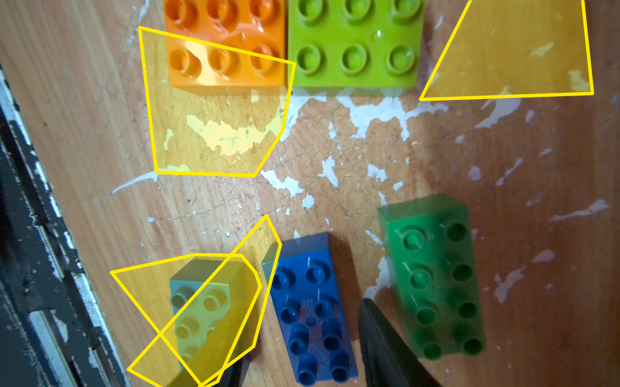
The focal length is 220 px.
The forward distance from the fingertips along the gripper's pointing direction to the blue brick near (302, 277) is 0.3 in.
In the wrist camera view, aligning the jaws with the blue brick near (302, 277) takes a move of 0.1 in to the left and 0.4 in up.
